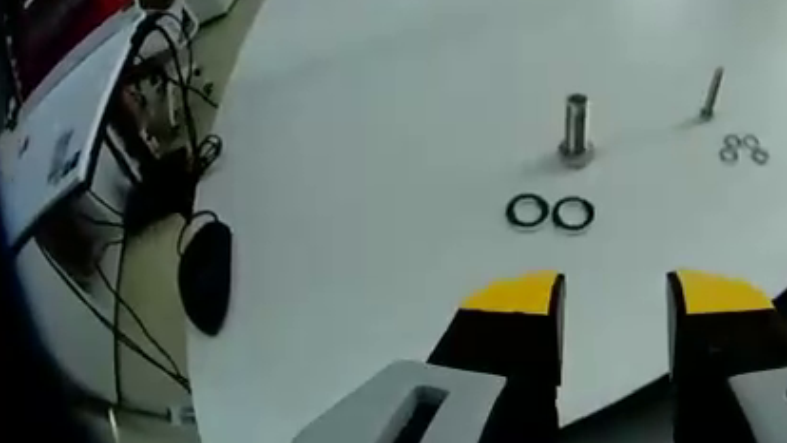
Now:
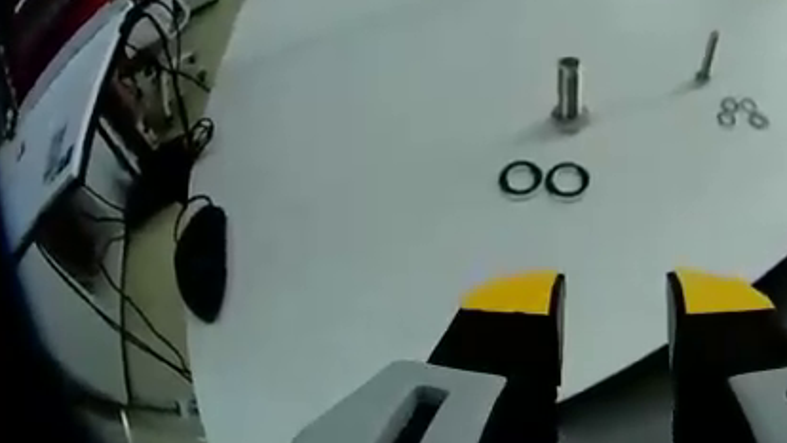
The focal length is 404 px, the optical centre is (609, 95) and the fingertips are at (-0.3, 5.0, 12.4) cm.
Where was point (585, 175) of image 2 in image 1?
[590, 209]
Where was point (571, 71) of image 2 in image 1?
[578, 107]
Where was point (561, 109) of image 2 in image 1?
[568, 144]
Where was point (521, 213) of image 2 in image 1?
[527, 245]
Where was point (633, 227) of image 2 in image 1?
[638, 259]
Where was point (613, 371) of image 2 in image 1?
[615, 399]
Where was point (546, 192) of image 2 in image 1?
[552, 225]
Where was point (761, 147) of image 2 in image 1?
[763, 181]
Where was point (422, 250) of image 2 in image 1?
[428, 276]
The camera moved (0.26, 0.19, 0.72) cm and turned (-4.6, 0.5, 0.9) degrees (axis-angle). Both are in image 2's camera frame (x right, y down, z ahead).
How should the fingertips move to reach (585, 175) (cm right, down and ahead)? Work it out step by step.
Match in image 1: (590, 209)
Lens distortion: small
With the camera's turn undone = (590, 209) rotated by (4.6, -0.5, -0.9) degrees = (588, 175)
Parallax in x = 588 - 585 = 3 px, too small to triangulate
Depth ≈ 31.9 cm
Right of the camera = (x - centre x) · depth / focal length = (585 - 609) · 31.9 / 404 = -1.9 cm
Down from the camera = (y - centre y) · depth / focal length = (175 - 95) · 31.9 / 404 = 6.3 cm
Offset = (right, down, depth) - fingertips = (-1.9, 6.3, 31.9) - (-0.3, 5.0, 12.4) = (-1.6, 1.3, 19.5) cm
Is that point where the fingertips would close? no
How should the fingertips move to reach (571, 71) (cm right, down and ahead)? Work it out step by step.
Match in image 1: (578, 107)
Lens distortion: small
With the camera's turn undone = (578, 107) rotated by (4.6, -0.5, -0.9) degrees = (574, 75)
Parallax in y = 75 - 71 = 4 px, too small to triangulate
Depth ≈ 31.4 cm
Right of the camera = (x - centre x) · depth / focal length = (571 - 609) · 31.4 / 404 = -3.0 cm
Down from the camera = (y - centre y) · depth / focal length = (71 - 95) · 31.4 / 404 = -1.9 cm
Offset = (right, down, depth) - fingertips = (-3.0, -1.9, 31.4) - (-0.3, 5.0, 12.4) = (-2.7, -6.9, 19.0) cm
Is that point where the fingertips would close? no
